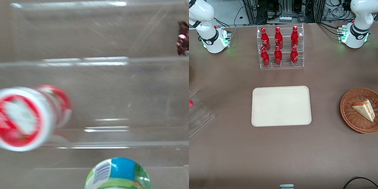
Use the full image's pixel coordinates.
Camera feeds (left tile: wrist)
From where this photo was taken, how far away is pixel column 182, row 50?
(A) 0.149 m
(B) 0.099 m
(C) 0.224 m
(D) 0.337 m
(D)
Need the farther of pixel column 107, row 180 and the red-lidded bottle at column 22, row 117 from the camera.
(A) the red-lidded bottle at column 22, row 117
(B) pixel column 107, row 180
(A)
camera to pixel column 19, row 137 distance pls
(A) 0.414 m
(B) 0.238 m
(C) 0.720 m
(B)
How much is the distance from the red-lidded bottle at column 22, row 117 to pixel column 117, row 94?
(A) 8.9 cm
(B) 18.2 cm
(B)
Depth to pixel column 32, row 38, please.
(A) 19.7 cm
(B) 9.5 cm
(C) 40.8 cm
(C)
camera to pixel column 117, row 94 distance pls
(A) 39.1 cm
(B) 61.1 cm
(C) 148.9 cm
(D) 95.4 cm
(A)
